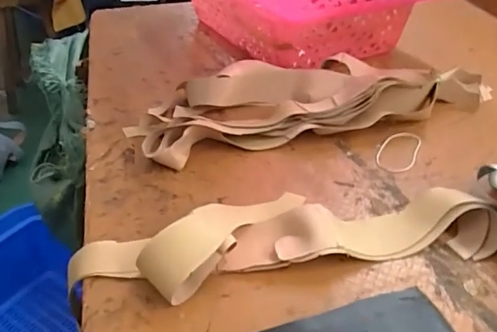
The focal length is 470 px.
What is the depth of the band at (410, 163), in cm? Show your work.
Opposite edges: (375, 153), (418, 153)
Actual span: about 5.6 cm
Span in the image = 418 - 375 = 43 px
Depth = focal length * actual span / span in the image = 470 * 5.6 / 43 = 61.2 cm
